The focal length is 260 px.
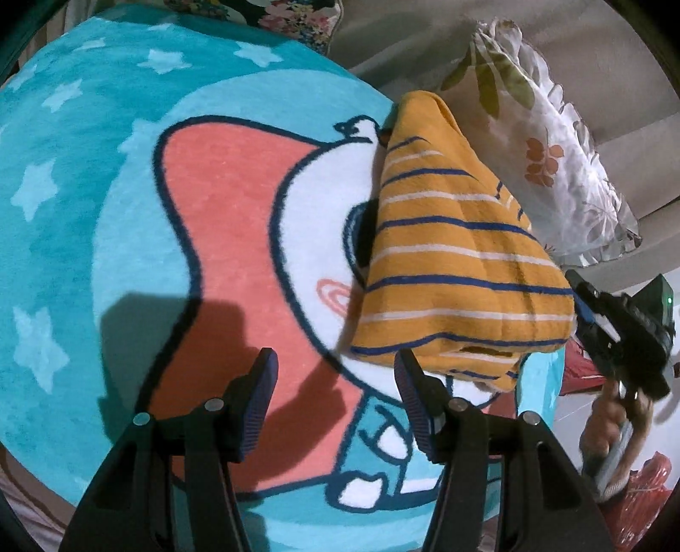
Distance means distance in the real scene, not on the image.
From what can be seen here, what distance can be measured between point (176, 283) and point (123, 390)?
0.239 ft

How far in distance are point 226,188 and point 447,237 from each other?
0.491ft

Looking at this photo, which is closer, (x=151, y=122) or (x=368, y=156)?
(x=151, y=122)

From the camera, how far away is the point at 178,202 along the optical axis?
139 mm

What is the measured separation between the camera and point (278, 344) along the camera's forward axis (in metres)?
0.153

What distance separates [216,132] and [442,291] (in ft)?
0.646

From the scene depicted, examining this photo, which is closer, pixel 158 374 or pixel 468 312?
pixel 158 374

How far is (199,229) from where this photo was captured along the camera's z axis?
14.3 cm

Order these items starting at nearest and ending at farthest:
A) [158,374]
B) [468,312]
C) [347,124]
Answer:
1. [158,374]
2. [468,312]
3. [347,124]

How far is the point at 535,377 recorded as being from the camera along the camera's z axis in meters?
0.327

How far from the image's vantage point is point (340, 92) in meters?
0.232

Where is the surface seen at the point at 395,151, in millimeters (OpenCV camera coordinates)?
(50, -113, 199)

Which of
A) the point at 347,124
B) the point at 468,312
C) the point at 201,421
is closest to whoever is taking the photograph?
the point at 201,421

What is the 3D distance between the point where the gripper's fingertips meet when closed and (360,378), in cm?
5.7

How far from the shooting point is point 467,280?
15.0cm

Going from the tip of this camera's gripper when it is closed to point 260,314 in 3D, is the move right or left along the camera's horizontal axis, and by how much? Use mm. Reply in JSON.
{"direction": "left", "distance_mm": 45}

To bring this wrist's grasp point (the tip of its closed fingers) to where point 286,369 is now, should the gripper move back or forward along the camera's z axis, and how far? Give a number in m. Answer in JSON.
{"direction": "forward", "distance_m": 0.021}

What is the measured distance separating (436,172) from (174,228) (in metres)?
0.186

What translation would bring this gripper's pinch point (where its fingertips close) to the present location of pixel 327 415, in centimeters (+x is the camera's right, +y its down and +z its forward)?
(-0.6, 5.2, 2.7)

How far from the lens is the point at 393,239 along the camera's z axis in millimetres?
166

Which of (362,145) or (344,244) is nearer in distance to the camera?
(344,244)

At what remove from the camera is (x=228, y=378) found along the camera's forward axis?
13.4cm

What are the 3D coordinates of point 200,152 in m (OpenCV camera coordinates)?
(-0.097, -0.094, 0.151)

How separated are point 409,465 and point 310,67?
0.416 m

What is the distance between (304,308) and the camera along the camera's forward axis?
0.166 metres

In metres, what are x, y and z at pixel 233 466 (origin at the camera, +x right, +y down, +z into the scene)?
(-0.062, 0.110, 0.120)

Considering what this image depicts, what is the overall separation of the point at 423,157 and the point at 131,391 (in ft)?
0.839
